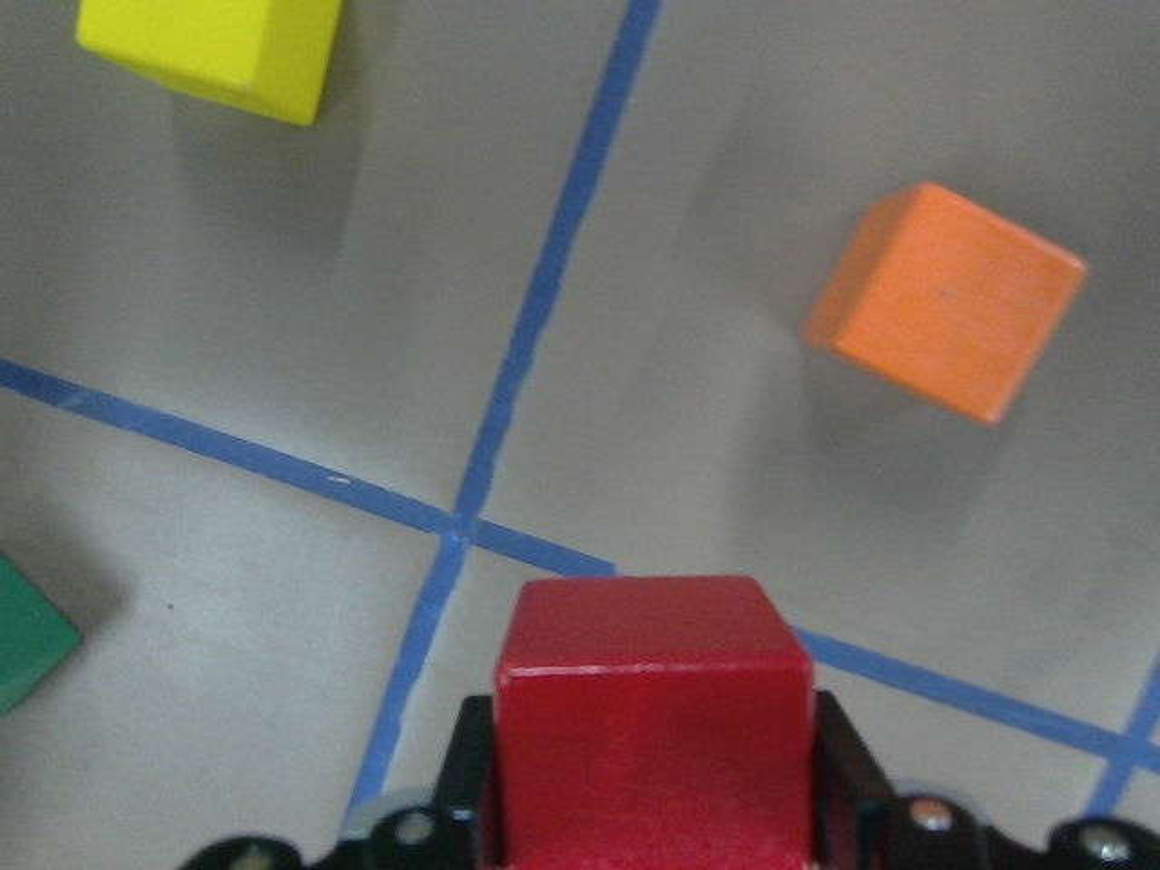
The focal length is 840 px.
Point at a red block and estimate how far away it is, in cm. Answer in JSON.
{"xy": [655, 696], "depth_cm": 13.3}
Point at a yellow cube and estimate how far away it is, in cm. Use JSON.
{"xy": [256, 55], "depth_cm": 21.6}
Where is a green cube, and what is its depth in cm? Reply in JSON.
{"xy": [38, 635], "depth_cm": 28.0}
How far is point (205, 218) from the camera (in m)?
0.272
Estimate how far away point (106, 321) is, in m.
0.278
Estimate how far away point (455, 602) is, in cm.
28.9
